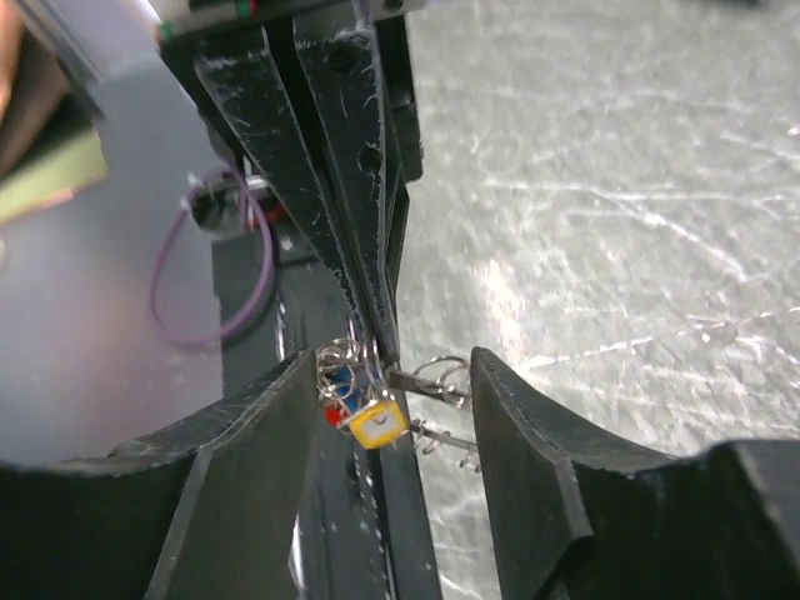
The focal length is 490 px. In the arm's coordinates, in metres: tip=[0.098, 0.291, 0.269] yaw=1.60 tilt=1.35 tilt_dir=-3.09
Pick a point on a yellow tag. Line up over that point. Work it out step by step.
Yellow tag: pixel (381, 424)
Where the gripper would land: (444, 476)
Offset right in the image ≈ -0.014 m
Offset up in the image ≈ -0.005 m (measured parallel to the ground, though from here the point appears above the landing spot)
Image right, in the arm's axes = (cos(yaw), sin(yaw)) = (cos(1.60), sin(1.60)) = (-0.029, 1.000)
Image up, in the arm's axes = (-sin(yaw), cos(yaw)) = (-1.000, -0.029)
Move = offset right × image right + offset up × image up = -0.014 × (-0.029, 1.000) + (-0.005) × (-1.000, -0.029) = (0.005, -0.014) m
Target = tip + move = (0.098, 0.291) + (0.005, -0.014) = (0.103, 0.277) m
Length of the move = √(0.005² + (-0.014)²) = 0.015 m
Lined up before moving (within 0.02 m)? 0.015 < 0.02, so yes
